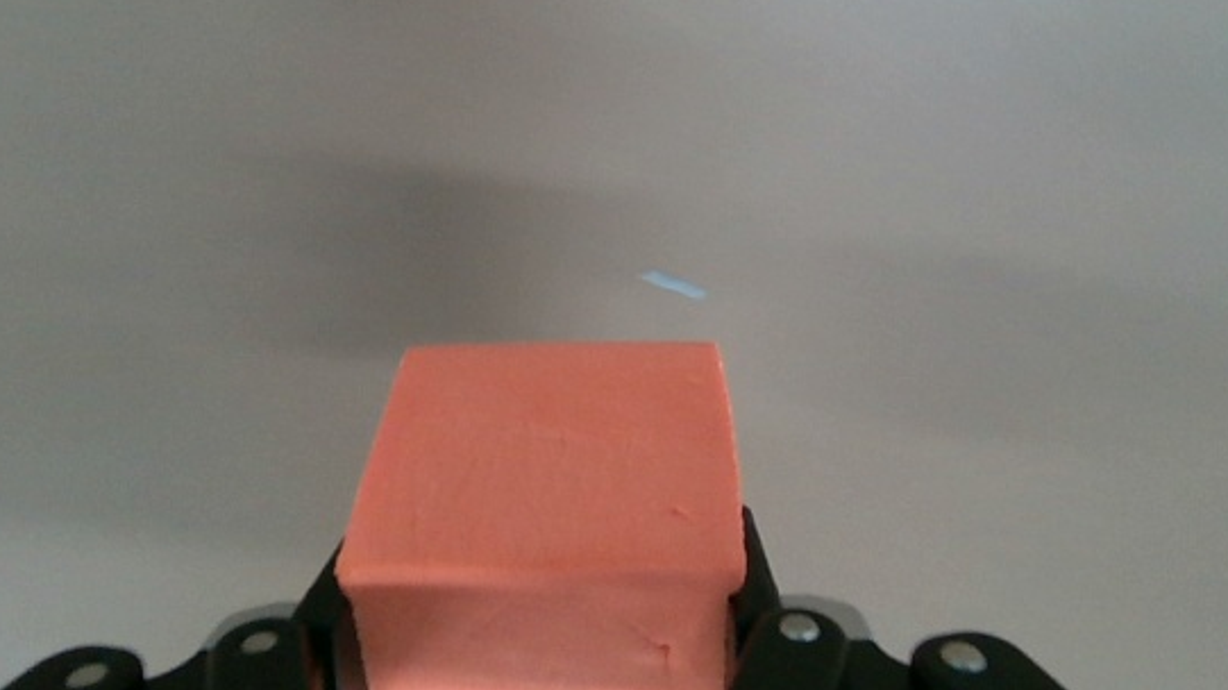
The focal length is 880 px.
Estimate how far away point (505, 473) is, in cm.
14.6
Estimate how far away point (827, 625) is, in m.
0.113
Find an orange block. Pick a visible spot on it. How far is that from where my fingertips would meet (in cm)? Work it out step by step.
Where the fingertips would meet: at (553, 545), depth ≈ 16.4 cm
Orange block: at (543, 568), depth ≈ 12.9 cm
Forward = object depth - fingertip depth = 12.9 - 16.4 = -3.5 cm
Right of the fingertips ≈ 0.1 cm
Down from the fingertips ≈ -0.9 cm
Distance = √(forward² + right² + down²) = √((-3.5)² + 0.1² + (-0.9)²) = 3.6 cm
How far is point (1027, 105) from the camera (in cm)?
29.6
